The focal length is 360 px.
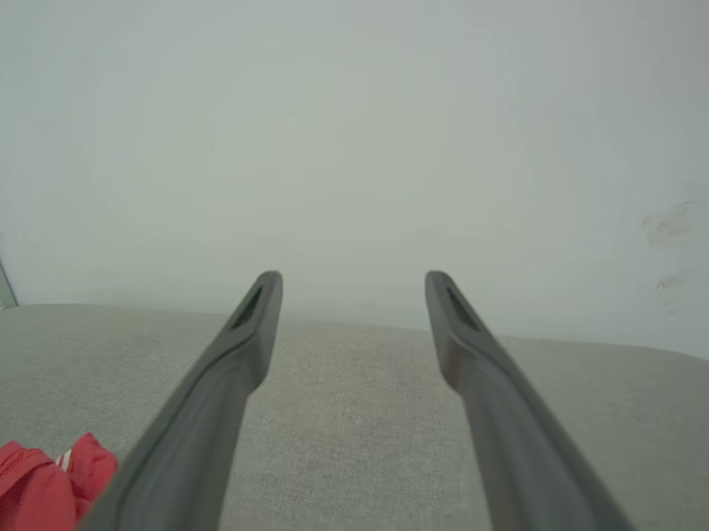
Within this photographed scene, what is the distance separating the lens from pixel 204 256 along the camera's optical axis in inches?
28.07

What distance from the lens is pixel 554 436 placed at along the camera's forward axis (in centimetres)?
6.2

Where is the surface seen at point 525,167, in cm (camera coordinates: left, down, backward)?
(-25.5, -14.8, -53.7)

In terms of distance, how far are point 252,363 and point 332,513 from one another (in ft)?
0.692

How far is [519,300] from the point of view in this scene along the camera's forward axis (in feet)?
1.993

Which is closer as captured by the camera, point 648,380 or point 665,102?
point 648,380

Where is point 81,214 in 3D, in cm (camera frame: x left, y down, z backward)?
(58.5, -11.0, -74.8)

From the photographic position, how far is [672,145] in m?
0.486

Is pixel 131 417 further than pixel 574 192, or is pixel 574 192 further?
pixel 574 192

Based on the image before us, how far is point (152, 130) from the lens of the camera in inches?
25.48

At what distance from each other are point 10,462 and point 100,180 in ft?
2.122

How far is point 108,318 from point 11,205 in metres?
0.521

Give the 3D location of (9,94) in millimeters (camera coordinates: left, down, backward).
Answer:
(704, -349, -687)

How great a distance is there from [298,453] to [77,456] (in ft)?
0.571

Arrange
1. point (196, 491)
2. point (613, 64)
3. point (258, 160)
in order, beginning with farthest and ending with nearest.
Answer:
1. point (258, 160)
2. point (613, 64)
3. point (196, 491)

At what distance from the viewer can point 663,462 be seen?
0.883ft

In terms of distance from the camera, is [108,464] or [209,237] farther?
[209,237]

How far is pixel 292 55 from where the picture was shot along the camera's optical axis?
554mm

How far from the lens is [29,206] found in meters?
0.775

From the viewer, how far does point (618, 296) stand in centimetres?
57.0

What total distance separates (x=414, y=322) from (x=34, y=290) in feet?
3.089

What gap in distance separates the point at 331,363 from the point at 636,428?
11.24 inches

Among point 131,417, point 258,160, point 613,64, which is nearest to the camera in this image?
point 131,417
